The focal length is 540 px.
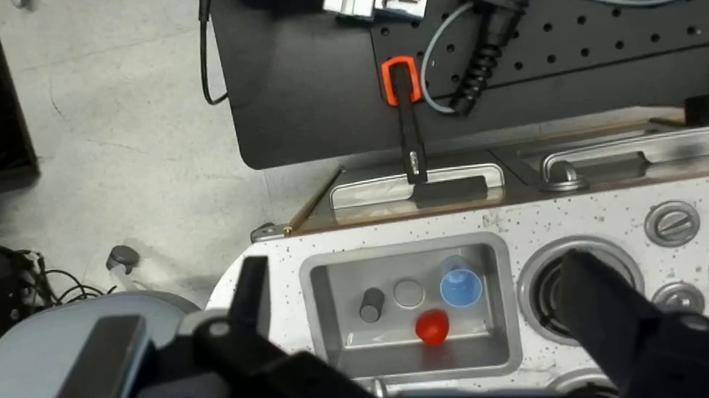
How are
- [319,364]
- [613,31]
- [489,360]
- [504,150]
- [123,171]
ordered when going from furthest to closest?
1. [123,171]
2. [504,150]
3. [489,360]
4. [613,31]
5. [319,364]

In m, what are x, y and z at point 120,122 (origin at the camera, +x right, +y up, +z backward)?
(-0.567, 0.187, -1.273)

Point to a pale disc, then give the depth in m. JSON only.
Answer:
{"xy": [409, 293], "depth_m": 0.741}

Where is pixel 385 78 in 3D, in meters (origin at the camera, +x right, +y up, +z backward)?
(0.027, 0.105, -0.470)

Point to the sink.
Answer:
(385, 264)

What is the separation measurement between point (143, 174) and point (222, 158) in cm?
21.4

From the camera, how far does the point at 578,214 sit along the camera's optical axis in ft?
1.984

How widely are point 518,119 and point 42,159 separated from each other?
1.263 meters

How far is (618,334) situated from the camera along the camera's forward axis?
5.26 inches

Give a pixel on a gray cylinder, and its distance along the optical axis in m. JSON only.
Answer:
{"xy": [372, 305], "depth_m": 0.701}

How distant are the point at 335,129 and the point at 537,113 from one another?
17.6cm

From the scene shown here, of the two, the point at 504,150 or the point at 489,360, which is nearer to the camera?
the point at 489,360

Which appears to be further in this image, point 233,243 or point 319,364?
point 233,243

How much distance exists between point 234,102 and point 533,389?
19.20 inches

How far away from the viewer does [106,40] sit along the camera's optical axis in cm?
123.0

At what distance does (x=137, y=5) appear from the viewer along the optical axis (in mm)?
1202

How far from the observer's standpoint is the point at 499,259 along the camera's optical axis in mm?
627

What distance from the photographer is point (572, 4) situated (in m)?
0.440

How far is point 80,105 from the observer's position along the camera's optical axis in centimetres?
127.6

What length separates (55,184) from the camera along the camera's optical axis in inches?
52.61
